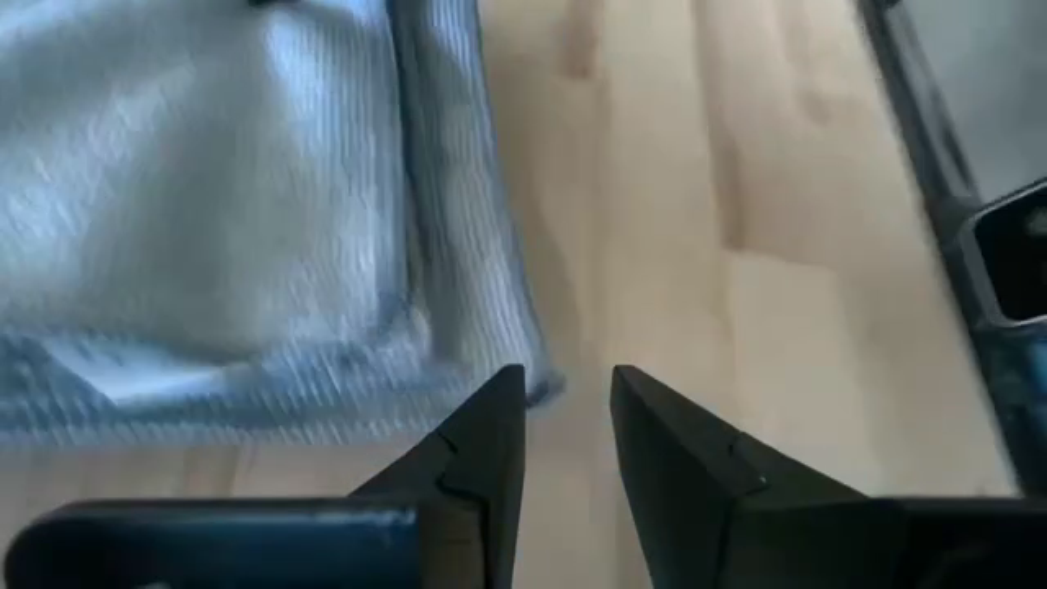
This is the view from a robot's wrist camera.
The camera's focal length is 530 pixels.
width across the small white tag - 1.1 cm
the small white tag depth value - 10.5 cm
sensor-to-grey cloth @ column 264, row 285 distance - 11.9 cm
